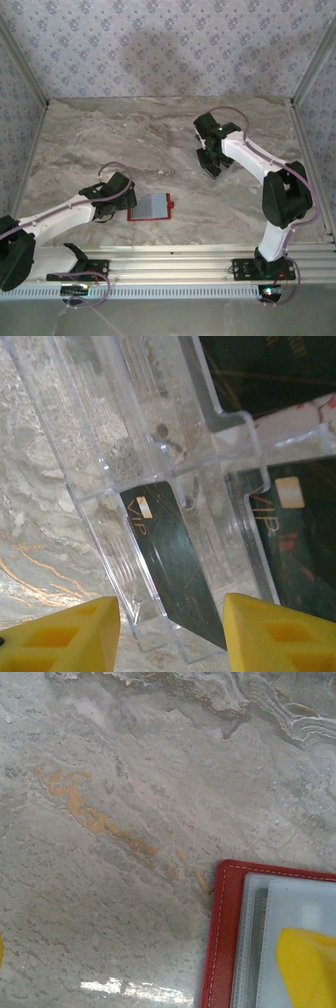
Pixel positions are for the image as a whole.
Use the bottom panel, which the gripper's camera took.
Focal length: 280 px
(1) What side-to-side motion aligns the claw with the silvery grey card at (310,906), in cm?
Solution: 8.4 centimetres to the right, roughly.
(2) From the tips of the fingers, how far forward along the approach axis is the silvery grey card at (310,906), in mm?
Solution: Still 38 millimetres.
